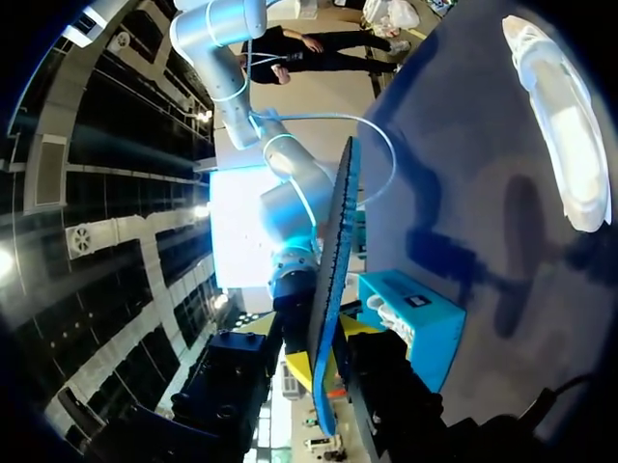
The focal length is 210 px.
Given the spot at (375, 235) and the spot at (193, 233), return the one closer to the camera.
spot at (375, 235)
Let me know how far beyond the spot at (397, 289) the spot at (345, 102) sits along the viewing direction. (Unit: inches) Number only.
53.3
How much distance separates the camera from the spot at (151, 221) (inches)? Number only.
143.9
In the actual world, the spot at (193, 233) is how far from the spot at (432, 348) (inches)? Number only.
244.9
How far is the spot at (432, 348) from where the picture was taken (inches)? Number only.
12.0
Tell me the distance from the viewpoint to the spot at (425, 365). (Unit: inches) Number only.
12.2
